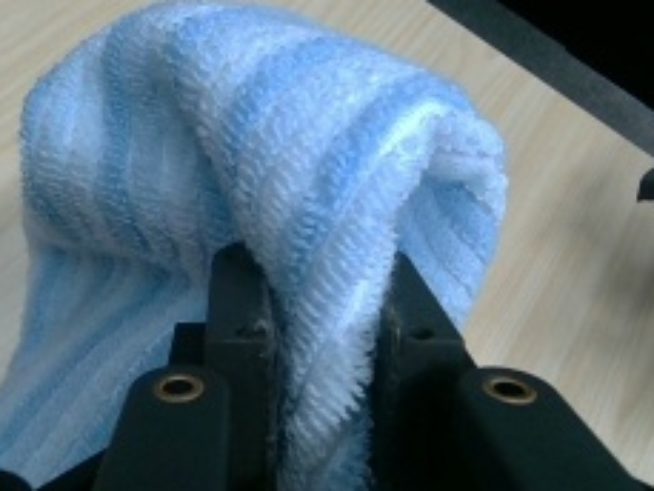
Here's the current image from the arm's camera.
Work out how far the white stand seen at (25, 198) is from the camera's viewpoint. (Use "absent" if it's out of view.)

absent

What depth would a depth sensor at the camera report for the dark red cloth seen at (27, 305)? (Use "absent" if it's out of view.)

absent

What's the distance to the blue-and-white striped towel seen at (247, 178) from the camera position? (Use "absent" if it's out of view.)

0.091 meters

Do you think pixel (458, 209) or pixel (641, 318) is closer to the camera?

pixel (458, 209)

Judge whether pixel (141, 363) lies more than 0.09 meters away from the camera.

yes

